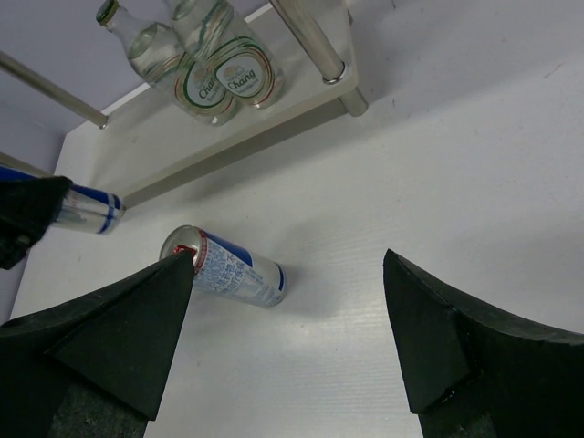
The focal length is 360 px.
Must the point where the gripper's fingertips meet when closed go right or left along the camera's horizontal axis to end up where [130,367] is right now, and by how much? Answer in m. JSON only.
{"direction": "left", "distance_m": 0.040}

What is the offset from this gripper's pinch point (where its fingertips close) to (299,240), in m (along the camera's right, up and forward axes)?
(0.006, -0.008, 0.261)

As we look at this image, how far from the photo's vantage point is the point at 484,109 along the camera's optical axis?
1.145 feet

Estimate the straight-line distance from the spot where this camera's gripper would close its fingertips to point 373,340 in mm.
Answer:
213

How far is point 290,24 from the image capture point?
321 mm

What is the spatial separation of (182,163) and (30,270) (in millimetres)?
532

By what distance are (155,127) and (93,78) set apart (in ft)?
1.174

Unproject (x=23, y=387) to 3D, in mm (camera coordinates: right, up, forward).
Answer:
(-47, -29, 61)

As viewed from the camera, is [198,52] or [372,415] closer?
[372,415]

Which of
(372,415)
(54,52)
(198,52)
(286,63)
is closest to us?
(372,415)

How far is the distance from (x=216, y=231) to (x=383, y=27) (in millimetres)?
346

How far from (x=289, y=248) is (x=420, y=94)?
22.5 cm

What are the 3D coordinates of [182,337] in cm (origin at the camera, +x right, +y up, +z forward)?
(-15.0, -15.3, 45.4)

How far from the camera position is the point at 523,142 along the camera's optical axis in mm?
318

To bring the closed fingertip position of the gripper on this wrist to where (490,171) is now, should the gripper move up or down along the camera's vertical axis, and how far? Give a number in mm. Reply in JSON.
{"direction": "up", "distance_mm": 60}

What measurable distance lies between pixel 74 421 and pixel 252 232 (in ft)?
1.242

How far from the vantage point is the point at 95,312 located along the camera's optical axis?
0.083m

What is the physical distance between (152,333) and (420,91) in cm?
37.9

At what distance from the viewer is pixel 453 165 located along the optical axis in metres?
0.345

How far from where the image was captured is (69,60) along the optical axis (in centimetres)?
73.0

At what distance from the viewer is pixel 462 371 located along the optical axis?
0.074 meters

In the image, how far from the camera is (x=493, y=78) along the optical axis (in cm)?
35.5

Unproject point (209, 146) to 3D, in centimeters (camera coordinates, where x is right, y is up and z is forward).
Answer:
(-11.5, 9.0, 45.6)

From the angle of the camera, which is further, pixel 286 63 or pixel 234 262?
pixel 286 63

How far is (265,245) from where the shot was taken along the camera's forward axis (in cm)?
43.4

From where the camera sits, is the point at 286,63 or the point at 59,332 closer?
the point at 59,332

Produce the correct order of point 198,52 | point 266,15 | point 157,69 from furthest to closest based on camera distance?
point 266,15 > point 157,69 > point 198,52
